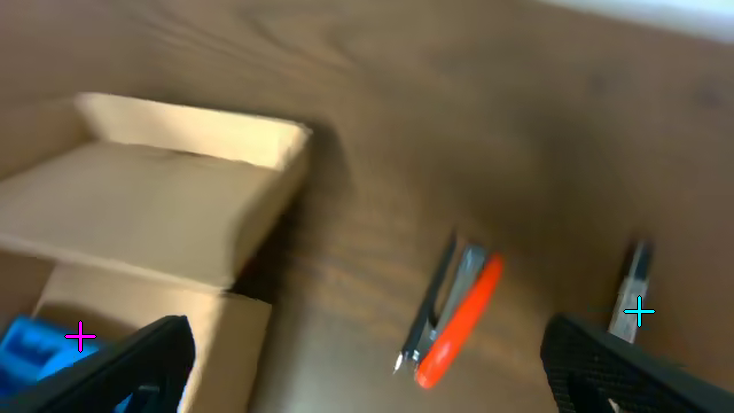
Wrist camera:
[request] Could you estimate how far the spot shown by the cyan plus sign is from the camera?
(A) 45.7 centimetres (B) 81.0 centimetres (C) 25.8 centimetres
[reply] C
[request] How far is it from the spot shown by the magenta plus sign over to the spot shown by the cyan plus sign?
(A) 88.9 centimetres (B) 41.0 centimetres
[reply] B
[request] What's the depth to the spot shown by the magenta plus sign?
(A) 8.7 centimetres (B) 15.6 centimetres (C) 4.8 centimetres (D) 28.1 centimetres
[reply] D
